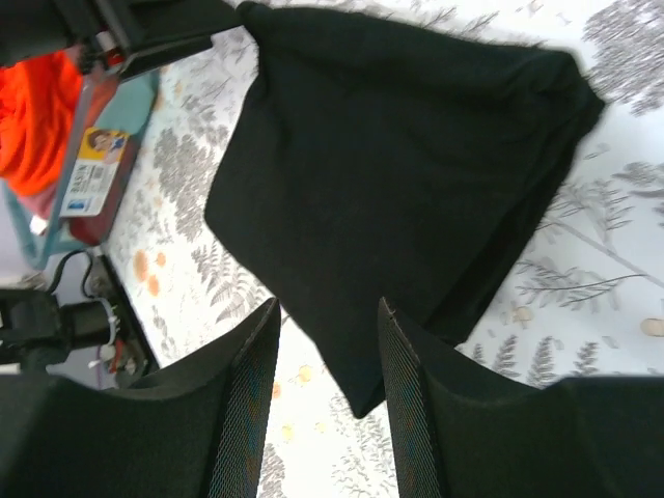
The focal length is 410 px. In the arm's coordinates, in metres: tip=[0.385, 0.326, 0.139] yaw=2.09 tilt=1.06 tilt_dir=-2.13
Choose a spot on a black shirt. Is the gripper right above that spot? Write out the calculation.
Black shirt: pixel (394, 176)
Spot straight below the gripper: (451, 288)
Offset right in the picture ≈ -0.036 m
Offset up in the picture ≈ 0.066 m
Picture right, in the arm's axes = (cos(yaw), sin(yaw)) = (cos(2.09), sin(2.09)) = (-0.496, 0.868)
Picture up, in the arm's axes = (-sin(yaw), cos(yaw)) = (-0.868, -0.496)
Move = offset right * picture right + offset up * picture up = -0.036 * (-0.496, 0.868) + 0.066 * (-0.868, -0.496) = (-0.039, -0.064) m
New position = tip + move = (0.385, 0.326) + (-0.039, -0.064) = (0.346, 0.262) m
Length of the move = sqrt((-0.039)^2 + (-0.064)^2) = 0.075 m
Lined up (within 0.02 m)? 0.075 >= 0.02, so no
